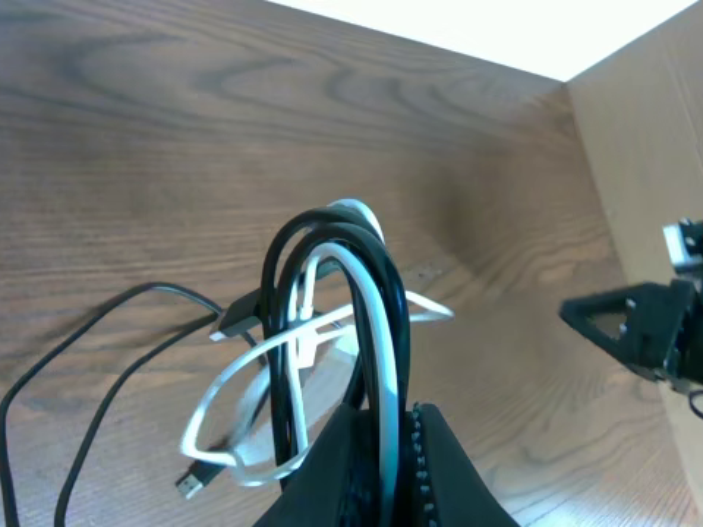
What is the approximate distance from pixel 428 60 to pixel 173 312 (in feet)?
1.545

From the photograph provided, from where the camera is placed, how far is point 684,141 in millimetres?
715

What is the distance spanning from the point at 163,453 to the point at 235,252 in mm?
159

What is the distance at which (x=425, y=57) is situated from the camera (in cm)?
62.8

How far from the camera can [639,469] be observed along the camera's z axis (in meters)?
0.683

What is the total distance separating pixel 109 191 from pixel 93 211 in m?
0.020

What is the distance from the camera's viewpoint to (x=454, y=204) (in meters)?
0.586

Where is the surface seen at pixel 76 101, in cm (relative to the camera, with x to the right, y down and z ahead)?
(-20.2, -12.0, 36.5)

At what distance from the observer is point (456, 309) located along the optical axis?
0.540m

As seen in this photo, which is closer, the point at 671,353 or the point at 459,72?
the point at 671,353

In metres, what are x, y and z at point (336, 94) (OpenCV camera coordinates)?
(-0.016, -0.184, 0.518)

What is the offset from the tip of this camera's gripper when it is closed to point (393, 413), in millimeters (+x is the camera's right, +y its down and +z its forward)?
(1, -7, -11)

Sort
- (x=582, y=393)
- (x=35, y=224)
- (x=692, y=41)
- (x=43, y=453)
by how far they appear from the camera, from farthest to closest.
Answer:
1. (x=692, y=41)
2. (x=582, y=393)
3. (x=35, y=224)
4. (x=43, y=453)

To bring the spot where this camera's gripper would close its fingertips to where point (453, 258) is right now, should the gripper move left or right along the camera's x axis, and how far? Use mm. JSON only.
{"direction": "right", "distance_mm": 115}

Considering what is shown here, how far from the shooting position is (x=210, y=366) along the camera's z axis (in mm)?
371

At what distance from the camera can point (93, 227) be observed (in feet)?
1.147

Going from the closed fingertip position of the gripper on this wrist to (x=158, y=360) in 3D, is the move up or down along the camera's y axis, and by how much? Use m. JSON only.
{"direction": "down", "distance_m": 0.036}

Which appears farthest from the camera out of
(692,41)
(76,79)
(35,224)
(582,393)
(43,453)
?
(692,41)

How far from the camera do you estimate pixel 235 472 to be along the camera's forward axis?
34.8 centimetres

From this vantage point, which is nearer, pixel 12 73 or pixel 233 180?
pixel 12 73

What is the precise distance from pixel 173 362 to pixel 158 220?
0.109 meters

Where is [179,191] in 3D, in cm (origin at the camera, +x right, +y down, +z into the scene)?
(-13.7, -5.8, 39.2)

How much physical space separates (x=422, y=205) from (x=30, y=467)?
41.9cm

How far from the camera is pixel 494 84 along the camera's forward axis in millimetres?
715

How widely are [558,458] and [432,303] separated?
0.282 meters

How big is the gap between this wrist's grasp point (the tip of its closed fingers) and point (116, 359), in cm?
29.5

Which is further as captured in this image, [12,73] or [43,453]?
[12,73]
